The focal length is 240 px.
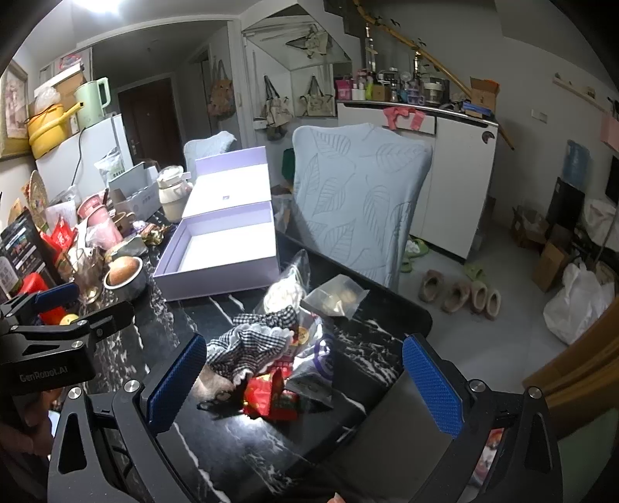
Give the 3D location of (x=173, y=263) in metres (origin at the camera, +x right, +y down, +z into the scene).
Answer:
(-0.267, -0.001, 0.432)

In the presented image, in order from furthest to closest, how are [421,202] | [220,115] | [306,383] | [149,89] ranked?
[149,89] > [220,115] > [421,202] > [306,383]

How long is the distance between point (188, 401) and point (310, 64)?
113.32 inches

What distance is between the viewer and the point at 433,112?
1081 mm

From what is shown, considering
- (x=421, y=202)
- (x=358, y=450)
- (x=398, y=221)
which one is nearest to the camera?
(x=398, y=221)

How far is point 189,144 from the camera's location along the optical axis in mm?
876

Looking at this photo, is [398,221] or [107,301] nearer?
[107,301]

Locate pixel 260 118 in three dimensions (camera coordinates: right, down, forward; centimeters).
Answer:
(-41.7, -135.4, 188.8)

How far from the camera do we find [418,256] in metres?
1.572

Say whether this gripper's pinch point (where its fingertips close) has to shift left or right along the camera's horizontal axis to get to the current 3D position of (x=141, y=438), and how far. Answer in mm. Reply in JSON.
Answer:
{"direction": "left", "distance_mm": 46}

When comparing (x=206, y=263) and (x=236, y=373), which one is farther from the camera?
(x=206, y=263)

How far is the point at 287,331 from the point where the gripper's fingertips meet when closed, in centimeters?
15.1

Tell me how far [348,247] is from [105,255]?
0.663 m

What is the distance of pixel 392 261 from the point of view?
1.960ft

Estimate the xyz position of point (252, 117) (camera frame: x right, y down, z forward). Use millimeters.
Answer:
(-482, -1336, 1833)

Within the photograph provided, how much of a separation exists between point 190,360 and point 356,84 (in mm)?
1942

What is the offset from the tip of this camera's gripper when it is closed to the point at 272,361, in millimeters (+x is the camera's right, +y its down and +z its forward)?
(-40, 79, 136)

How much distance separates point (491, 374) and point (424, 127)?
144.0cm

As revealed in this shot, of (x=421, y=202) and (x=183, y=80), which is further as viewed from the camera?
(x=183, y=80)

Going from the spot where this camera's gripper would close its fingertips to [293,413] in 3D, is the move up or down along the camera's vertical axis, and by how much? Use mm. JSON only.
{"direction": "down", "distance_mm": 128}

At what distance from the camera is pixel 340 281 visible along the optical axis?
0.337m

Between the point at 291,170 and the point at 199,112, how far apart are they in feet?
6.264

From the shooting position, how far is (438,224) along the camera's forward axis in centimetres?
147.6

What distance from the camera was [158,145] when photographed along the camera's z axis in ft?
9.716

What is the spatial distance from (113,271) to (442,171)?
1649mm

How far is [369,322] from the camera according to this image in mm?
322

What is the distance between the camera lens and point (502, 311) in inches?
42.75
